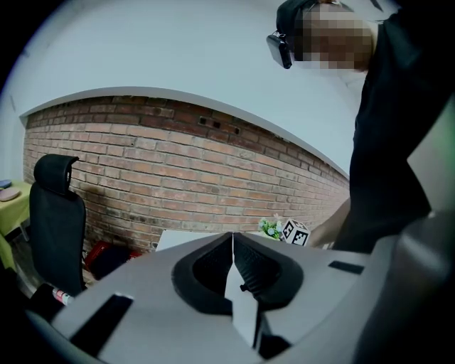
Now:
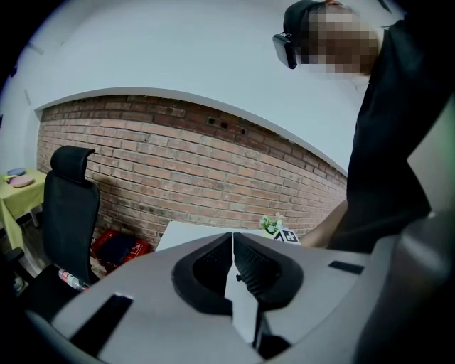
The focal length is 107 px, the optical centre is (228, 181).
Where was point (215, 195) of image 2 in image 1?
[210, 199]
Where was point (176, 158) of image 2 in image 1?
[166, 163]
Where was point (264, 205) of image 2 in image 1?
[262, 207]
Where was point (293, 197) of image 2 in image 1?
[290, 197]
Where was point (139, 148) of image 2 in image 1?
[126, 153]
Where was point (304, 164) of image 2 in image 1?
[299, 162]
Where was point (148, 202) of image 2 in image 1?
[138, 211]
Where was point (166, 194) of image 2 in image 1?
[157, 202]
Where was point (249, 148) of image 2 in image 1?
[244, 148]
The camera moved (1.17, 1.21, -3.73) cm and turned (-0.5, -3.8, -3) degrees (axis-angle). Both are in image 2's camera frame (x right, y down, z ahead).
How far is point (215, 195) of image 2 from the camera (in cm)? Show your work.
Match in image 1: (210, 199)
Lens distortion: small
Corrected for the turn = (210, 199) rotated by (0.5, 3.8, 3) degrees = (216, 197)
Parallax in y = 197 − 195 = 2 px, too small to triangulate
Estimated depth ≈ 64.1 cm
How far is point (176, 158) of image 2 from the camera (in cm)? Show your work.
Match in image 1: (166, 163)
Lens distortion: too large to triangulate
Estimated depth ≈ 55.5 cm
